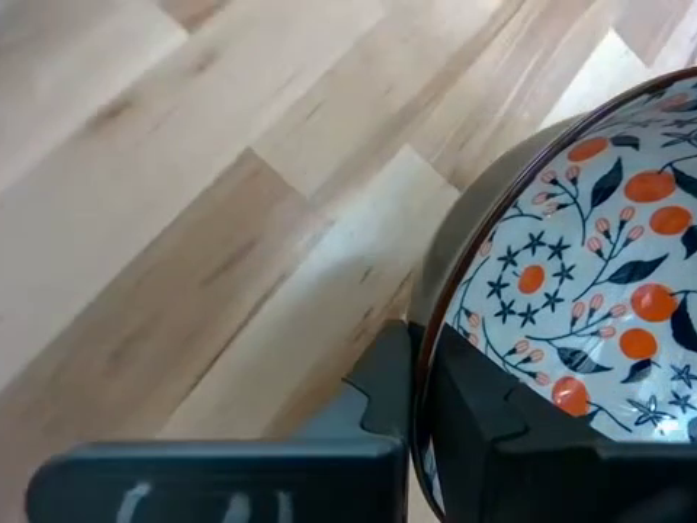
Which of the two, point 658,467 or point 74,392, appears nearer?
point 658,467

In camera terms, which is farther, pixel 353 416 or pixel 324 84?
pixel 324 84

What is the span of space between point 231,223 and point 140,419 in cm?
7.3

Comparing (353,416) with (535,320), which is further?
(535,320)

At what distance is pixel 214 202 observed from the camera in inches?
6.92

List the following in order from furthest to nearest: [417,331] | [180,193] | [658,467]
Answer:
1. [180,193]
2. [417,331]
3. [658,467]

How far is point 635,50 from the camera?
0.259 meters

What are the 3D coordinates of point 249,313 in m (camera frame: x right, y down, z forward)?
(-0.036, 0.019, 0.173)

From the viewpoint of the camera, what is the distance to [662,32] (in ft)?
0.879

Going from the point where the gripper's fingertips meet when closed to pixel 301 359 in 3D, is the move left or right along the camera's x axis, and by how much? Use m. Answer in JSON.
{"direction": "left", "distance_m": 0.035}

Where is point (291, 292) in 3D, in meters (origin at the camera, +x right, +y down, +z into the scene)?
(-0.021, 0.012, 0.178)

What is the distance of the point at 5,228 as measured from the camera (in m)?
0.155

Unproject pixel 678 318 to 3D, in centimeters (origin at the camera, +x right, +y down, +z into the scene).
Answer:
(11.0, 1.9, 14.8)

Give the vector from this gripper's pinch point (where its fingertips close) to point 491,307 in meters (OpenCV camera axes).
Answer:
(0.027, -0.006, 0.036)

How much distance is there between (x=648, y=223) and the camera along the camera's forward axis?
0.465ft

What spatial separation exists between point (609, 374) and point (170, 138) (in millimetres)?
174

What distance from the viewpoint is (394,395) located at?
0.069 meters

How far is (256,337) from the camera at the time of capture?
0.172 metres

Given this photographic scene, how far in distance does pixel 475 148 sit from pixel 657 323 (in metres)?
0.106

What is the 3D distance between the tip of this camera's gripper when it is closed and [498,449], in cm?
5.2

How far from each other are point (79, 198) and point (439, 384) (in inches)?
5.51

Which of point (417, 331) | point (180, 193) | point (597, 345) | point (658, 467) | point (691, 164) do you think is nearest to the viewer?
point (658, 467)

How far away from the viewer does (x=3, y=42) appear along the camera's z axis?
0.540 ft

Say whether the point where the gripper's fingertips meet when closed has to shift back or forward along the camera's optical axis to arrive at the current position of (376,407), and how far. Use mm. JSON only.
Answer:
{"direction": "back", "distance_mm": 43}

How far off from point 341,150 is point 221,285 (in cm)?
7.3

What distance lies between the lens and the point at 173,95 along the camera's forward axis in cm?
17.8

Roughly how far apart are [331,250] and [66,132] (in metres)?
0.100
